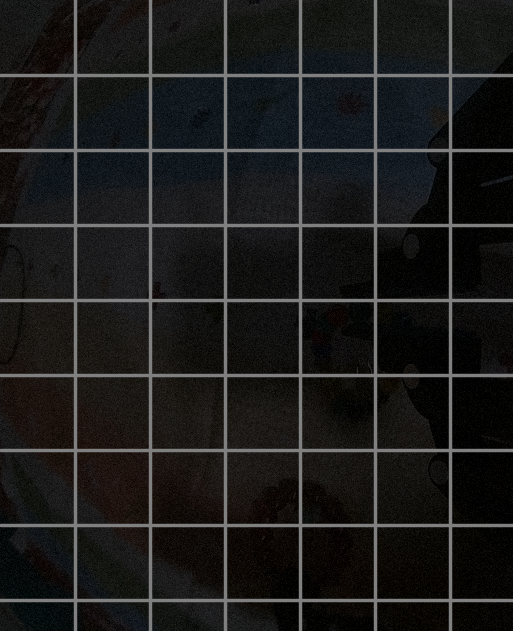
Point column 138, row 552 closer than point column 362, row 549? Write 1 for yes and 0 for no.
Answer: 0
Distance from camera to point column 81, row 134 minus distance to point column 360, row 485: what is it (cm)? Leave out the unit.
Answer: 14.3
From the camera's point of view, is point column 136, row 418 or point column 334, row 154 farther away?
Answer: point column 136, row 418
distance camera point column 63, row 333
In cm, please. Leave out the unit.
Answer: 26.5
